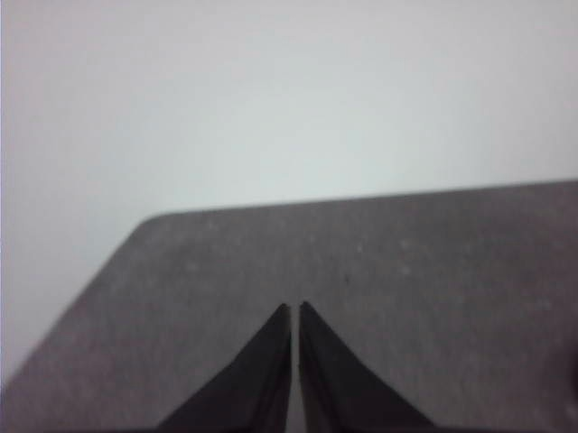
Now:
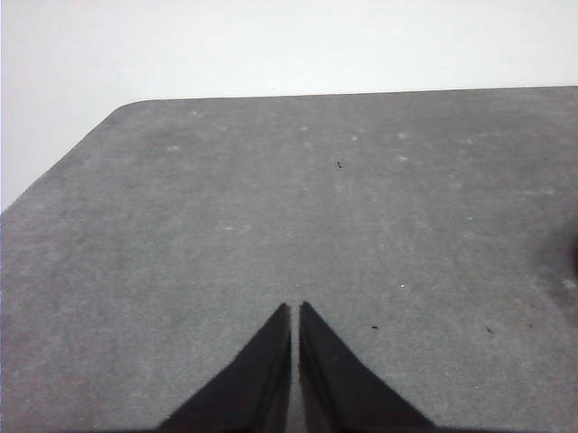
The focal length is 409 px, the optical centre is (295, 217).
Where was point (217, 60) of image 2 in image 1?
[230, 176]
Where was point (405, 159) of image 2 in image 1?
[408, 271]
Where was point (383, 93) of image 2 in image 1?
[384, 196]
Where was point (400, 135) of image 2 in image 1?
[402, 244]
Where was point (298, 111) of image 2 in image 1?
[306, 219]
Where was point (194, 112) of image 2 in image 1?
[210, 224]
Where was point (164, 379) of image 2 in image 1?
out of view
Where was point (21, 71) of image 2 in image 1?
[53, 194]
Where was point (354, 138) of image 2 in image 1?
[359, 249]
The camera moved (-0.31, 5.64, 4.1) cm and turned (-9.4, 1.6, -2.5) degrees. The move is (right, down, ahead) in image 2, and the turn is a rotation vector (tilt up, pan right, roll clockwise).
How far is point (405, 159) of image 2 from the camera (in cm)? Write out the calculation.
Same point in image 1: (408, 271)
Lens distortion: small
Corrected for the turn = (408, 271) rotated by (9.4, -1.6, 2.5) degrees = (394, 208)
Disparity in y = 208 − 159 = 49 px
Pixels from centre = 208 − 217 = -9 px
Depth = (focal length × move down − pixels from centre × move ahead) ÷ disparity = (409 × 5.64 − (-9) × 4.1) ÷ 49 = (2306.76 − (-36.9)) ÷ 49 = 2343.66 ÷ 49 = 47.8 cm
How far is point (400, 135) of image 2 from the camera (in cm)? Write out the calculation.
Same point in image 1: (402, 244)
Lens distortion: small
Corrected for the turn = (402, 244) rotated by (9.4, -1.6, 2.5) degrees = (390, 181)
Disparity in y = 181 − 135 = 46 px
Pixels from centre = 181 − 217 = -36 px
Depth = (focal length × move down − pixels from centre × move ahead) ÷ disparity = (409 × 5.64 − (-36) × 4.1) ÷ 46 = (2306.76 − (-147.6)) ÷ 46 = 2454.36 ÷ 46 = 53.4 cm
